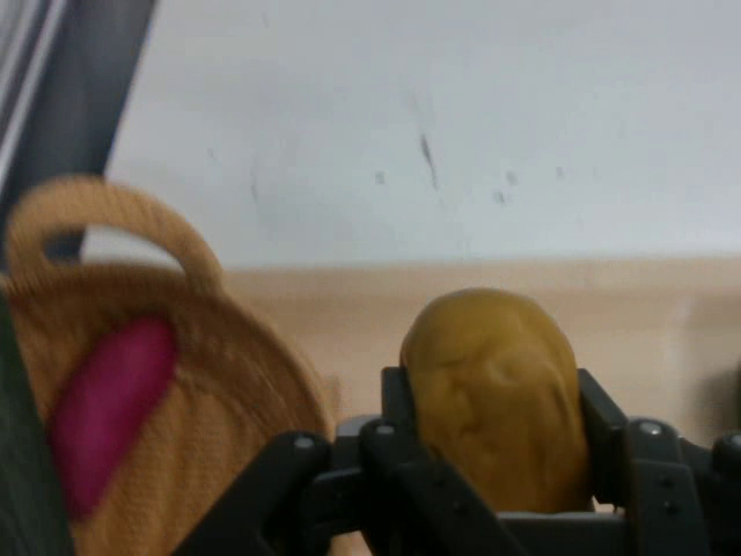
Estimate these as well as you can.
Query: is the magenta sweet potato seen at 109,407 over 0.02m wide
Reply YES or NO.
Result: YES
Query: Tell me how far it is between the wicker basket seen at 232,407 and the yellow-brown potato seen at 497,394.
Result: roughly 0.257m
Query: So how far away from us is the magenta sweet potato seen at 109,407 in this picture?
Result: roughly 0.355m
